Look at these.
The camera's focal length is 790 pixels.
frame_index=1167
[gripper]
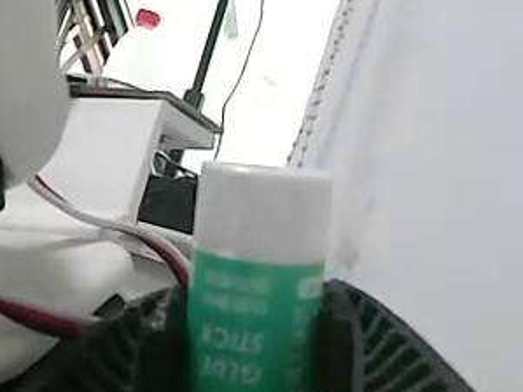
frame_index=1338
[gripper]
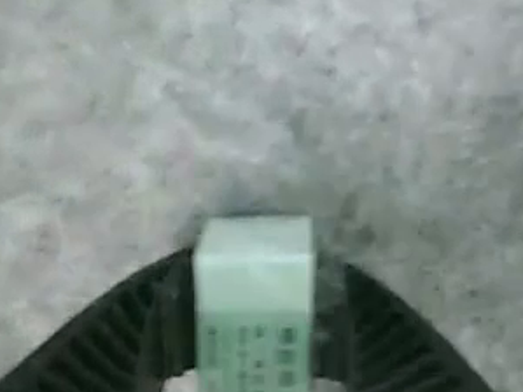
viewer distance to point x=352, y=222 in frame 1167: 63.2 cm
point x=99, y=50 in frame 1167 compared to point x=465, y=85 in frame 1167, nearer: point x=465, y=85 in frame 1167
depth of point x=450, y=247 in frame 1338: 12.3 cm
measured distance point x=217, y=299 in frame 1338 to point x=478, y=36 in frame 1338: 5.3 cm
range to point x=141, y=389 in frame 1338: 10.2 cm
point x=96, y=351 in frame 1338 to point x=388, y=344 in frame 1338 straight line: 3.9 cm
